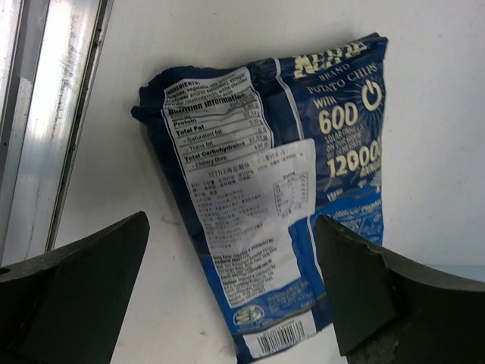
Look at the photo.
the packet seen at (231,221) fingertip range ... 0.7 cm.
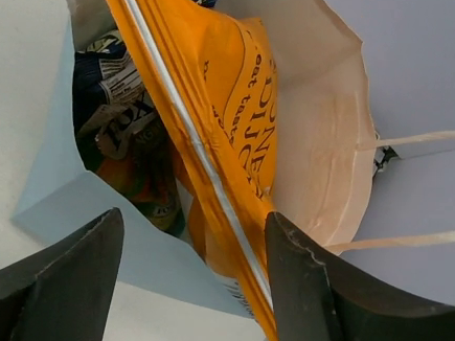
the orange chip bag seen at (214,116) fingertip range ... 3.9 cm.
